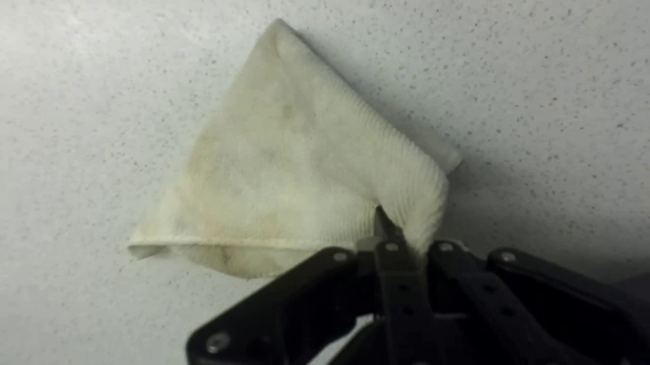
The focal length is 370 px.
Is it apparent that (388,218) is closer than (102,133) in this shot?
Yes

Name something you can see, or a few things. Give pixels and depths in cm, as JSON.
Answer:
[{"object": "towel", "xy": [284, 146], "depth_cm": 21.4}]

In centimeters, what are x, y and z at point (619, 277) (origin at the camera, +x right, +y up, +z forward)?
(16.2, -5.2, 20.7)

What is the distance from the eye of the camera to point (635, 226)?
0.200 meters

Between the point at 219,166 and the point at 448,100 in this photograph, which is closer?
the point at 448,100

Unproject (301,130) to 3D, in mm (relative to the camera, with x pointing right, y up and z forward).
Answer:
(-14, 30, 207)

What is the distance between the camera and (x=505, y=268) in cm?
11.5

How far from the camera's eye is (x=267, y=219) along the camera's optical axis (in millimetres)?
220

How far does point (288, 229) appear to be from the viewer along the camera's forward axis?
0.213m

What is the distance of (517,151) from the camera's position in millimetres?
205

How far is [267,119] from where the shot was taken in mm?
219

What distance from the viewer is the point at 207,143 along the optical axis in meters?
0.236

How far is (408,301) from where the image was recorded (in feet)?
0.305

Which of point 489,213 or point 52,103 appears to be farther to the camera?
point 52,103

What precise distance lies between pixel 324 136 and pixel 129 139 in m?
0.151

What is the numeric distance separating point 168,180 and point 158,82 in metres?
0.066

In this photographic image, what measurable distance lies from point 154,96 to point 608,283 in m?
0.299

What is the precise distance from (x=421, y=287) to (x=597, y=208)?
16.1 centimetres
